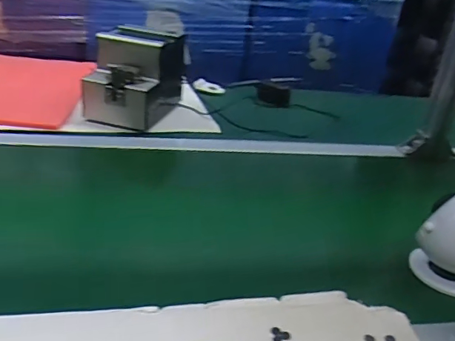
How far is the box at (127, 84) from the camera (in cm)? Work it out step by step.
Endpoints: (134, 25), (134, 130)
True size ≈ 19.5 cm
Size in pixels = 130 - 25 = 105 px
Focal length ≈ 470 px
Depth = focal length · true size / size in pixels = 470 · 19.5 / 105 = 87.3 cm
